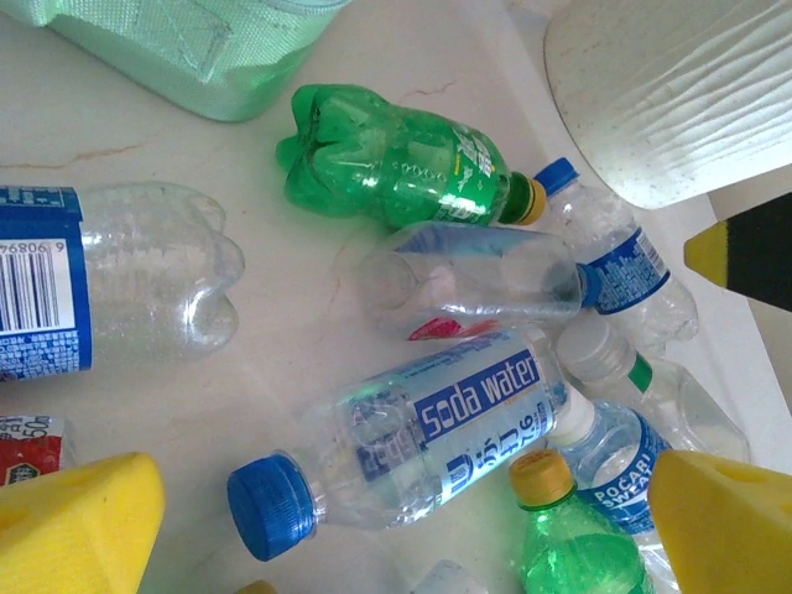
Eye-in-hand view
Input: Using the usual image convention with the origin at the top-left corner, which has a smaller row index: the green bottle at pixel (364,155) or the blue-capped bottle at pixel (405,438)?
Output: the green bottle
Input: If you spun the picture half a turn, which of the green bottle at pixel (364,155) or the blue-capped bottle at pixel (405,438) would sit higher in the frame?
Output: the blue-capped bottle
